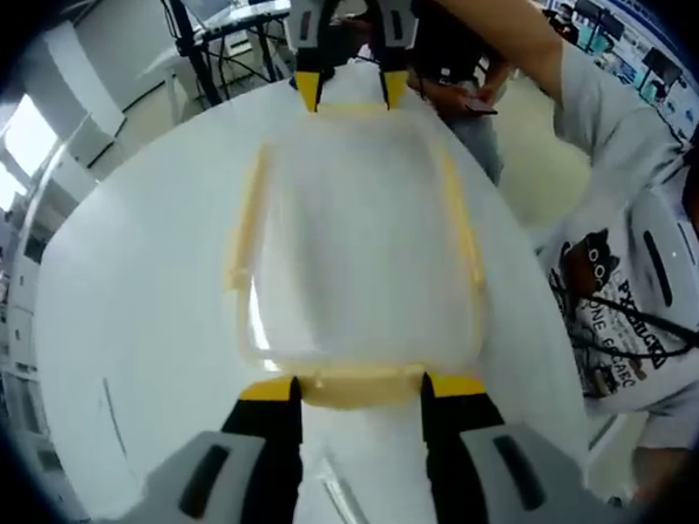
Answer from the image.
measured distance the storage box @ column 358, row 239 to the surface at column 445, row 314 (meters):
0.096
